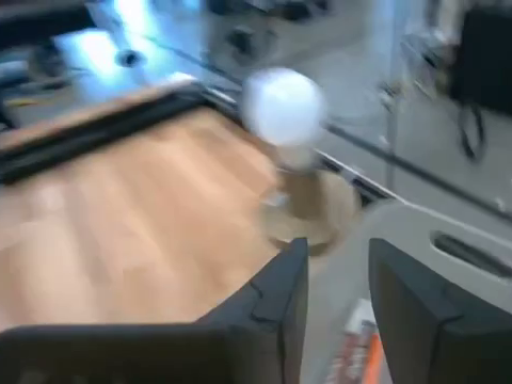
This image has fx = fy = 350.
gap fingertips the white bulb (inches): 6.4
